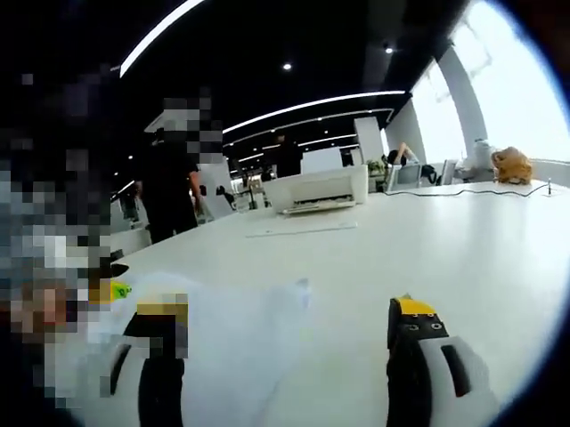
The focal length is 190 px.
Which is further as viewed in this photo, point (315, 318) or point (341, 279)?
point (341, 279)

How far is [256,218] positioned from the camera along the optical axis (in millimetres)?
816

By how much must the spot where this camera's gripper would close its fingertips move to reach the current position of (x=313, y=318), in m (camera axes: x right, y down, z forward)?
(0.014, 0.040, 0.027)

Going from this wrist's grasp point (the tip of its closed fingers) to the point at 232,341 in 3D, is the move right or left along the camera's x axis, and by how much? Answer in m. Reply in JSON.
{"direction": "left", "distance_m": 0.058}

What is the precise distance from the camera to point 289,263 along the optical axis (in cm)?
29.3

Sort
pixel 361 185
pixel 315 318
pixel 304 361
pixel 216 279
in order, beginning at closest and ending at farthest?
1. pixel 304 361
2. pixel 315 318
3. pixel 216 279
4. pixel 361 185

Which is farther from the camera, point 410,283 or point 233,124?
point 233,124

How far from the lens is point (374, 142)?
482.2cm

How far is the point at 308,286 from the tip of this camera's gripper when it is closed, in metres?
0.093

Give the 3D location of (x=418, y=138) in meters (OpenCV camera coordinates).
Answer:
(3.191, -1.880, 3.402)

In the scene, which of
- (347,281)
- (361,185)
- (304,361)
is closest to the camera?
(304,361)

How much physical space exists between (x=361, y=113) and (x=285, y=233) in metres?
5.581

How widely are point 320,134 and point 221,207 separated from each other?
5.023 meters

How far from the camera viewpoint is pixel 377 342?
4.15 inches

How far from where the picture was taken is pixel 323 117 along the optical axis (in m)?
4.668

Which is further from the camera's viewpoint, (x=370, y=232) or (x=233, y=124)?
(x=233, y=124)

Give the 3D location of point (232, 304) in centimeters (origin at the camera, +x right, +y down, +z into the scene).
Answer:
(-6.3, 10.4, 19.8)

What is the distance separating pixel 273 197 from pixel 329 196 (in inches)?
9.01

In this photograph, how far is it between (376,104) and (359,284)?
218.18 inches

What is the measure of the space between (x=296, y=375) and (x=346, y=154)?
6.243 meters

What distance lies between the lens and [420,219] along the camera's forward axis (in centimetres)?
35.3

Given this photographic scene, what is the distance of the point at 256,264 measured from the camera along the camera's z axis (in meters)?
0.311

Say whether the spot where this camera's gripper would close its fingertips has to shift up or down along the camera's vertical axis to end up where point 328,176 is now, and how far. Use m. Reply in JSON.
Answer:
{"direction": "up", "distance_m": 0.205}

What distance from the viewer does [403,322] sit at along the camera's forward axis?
0.067 m

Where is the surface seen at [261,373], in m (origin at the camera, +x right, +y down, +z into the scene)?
(-0.017, 0.113, 0.099)

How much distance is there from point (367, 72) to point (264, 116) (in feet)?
8.117

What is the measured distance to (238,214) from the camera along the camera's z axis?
41.91 inches
